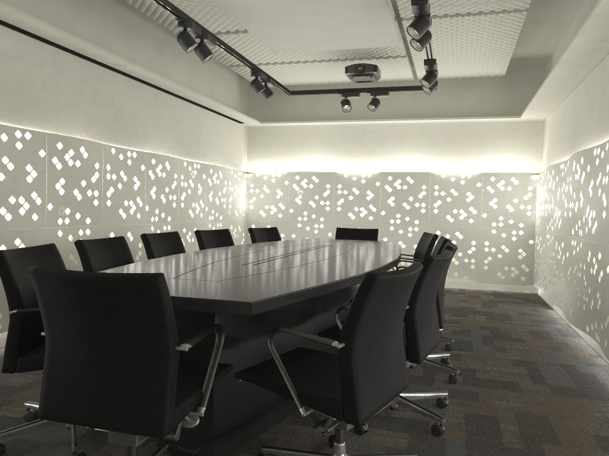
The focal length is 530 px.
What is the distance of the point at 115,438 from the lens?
5.16 ft

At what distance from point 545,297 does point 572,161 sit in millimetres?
1578

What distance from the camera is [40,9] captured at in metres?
3.57

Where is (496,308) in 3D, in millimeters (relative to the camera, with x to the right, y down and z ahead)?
(1875, 788, 5156)

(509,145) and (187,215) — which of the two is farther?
(509,145)

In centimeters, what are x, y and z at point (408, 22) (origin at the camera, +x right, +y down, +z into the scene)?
(86, -170, 437)

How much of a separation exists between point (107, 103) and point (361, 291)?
3509 millimetres

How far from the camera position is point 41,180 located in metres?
3.55

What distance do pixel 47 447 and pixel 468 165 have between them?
5514mm

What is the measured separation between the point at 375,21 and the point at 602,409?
2.57 metres

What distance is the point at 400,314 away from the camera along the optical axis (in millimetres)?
1751

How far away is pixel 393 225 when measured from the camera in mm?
6521

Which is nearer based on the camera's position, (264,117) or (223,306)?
(223,306)

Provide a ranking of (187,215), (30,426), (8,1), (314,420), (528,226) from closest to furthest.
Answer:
(314,420) < (30,426) < (8,1) < (187,215) < (528,226)

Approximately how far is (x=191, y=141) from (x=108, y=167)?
1.46m

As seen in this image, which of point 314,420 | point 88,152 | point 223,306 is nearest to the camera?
point 223,306

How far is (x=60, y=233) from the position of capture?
383 cm

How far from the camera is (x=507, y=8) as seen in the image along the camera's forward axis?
4.03 metres

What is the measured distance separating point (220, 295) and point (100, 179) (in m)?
2.91

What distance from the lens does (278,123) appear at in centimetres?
680

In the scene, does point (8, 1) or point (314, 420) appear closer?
point (314, 420)

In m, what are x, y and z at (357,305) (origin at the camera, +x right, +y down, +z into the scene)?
(0.15, 0.22, 1.50)

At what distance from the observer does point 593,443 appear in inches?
84.6
